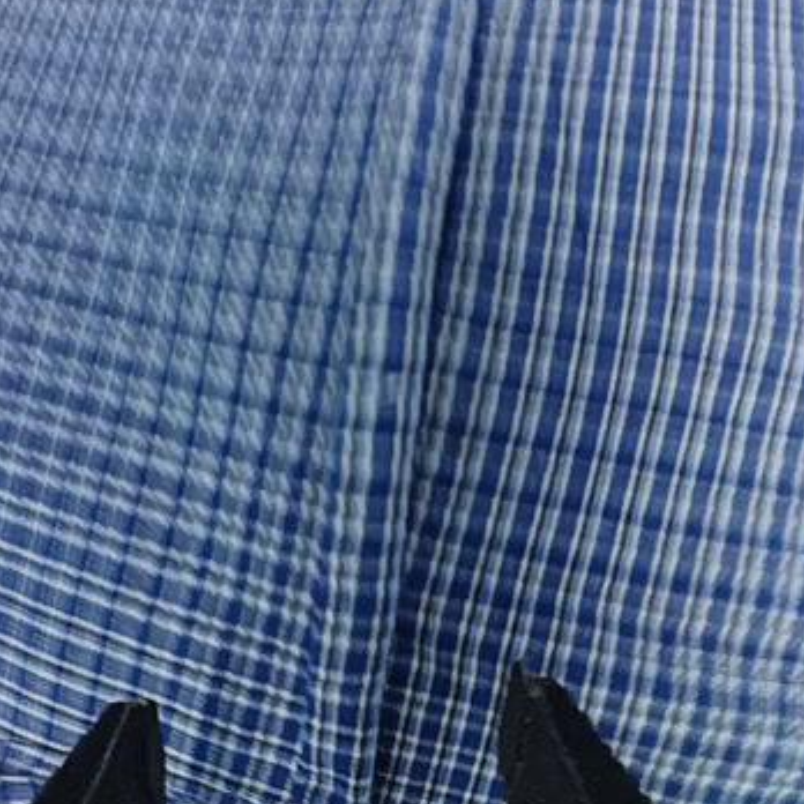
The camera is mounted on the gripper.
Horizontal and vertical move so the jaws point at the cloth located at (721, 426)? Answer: Right: 0.066 m and up: 0.024 m
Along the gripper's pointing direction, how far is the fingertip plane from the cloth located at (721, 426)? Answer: 0.035 m
